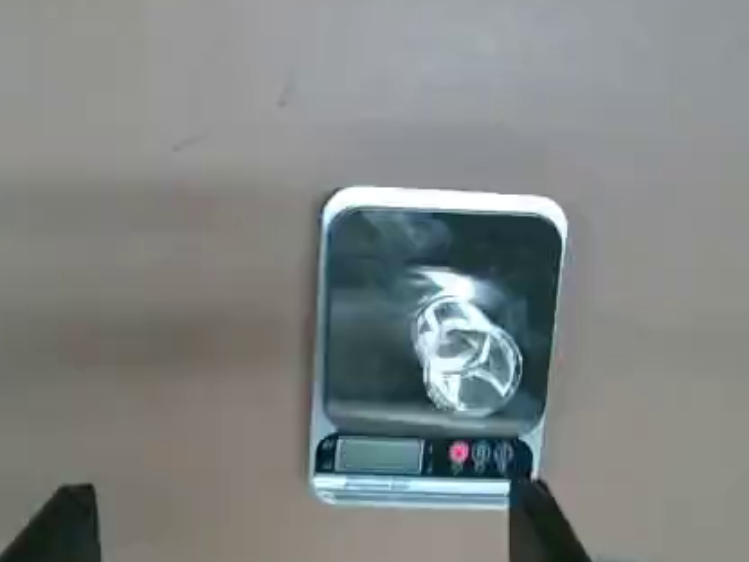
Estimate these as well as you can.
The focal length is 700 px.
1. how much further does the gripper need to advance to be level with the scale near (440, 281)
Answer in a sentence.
The forward distance from the fingertips along the gripper's axis to the scale near (440, 281) is 25.3 cm.
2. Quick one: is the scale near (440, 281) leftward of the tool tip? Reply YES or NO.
NO
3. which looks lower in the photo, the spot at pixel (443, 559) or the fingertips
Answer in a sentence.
The spot at pixel (443, 559) is lower in the photo.
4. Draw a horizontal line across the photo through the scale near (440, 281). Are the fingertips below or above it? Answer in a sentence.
The fingertips appear below the scale near (440, 281) in the photo.
